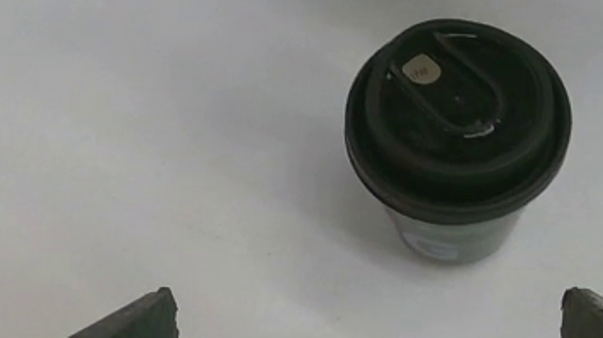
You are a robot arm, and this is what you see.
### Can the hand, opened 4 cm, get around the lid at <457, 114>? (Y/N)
N

